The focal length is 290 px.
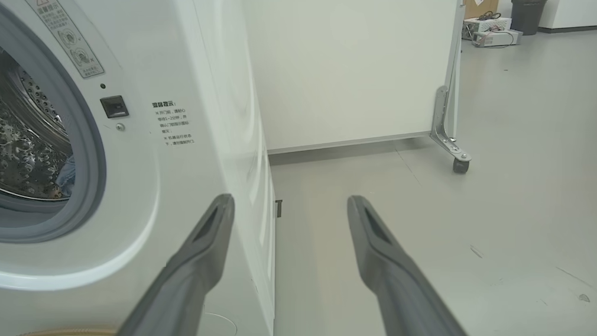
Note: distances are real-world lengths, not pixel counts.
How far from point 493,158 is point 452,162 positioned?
0.459 ft

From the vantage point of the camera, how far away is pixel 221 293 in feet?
1.395

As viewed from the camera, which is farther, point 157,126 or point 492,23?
point 492,23

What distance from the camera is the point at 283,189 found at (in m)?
0.965

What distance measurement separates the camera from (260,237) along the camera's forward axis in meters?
0.518

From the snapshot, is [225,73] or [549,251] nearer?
[225,73]

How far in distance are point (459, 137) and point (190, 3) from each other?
1143 millimetres

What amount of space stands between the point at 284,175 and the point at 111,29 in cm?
82.1

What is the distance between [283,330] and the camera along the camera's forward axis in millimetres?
552

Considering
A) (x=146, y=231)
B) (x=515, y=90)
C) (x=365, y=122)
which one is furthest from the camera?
(x=515, y=90)

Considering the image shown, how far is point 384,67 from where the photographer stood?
0.928 meters

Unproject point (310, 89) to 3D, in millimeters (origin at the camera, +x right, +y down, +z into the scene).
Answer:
(32, -245, 922)

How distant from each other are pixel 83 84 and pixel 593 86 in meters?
2.085

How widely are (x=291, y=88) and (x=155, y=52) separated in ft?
2.253

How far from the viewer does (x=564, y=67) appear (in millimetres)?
1761

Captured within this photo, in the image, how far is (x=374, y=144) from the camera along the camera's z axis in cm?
117.1

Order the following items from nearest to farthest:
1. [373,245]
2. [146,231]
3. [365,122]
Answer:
1. [373,245]
2. [146,231]
3. [365,122]

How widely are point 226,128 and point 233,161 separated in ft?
0.147

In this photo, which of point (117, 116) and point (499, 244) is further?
point (499, 244)

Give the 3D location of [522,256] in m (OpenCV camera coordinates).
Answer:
(0.498, 0.198, 0.666)

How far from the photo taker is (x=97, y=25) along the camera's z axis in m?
0.235

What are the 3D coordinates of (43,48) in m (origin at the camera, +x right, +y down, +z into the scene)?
(-0.242, -0.114, 0.253)

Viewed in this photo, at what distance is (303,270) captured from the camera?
0.672 m
